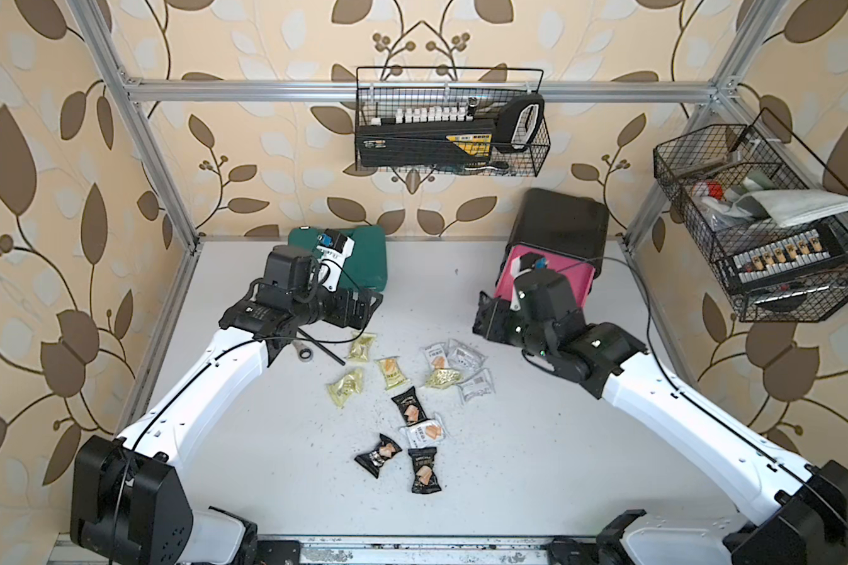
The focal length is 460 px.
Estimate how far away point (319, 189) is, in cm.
114.9
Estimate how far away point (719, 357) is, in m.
0.960
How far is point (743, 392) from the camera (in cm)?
89.2
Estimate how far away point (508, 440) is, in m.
0.893
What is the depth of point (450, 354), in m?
0.983
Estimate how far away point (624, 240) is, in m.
1.255
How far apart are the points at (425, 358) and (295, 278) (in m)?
0.450
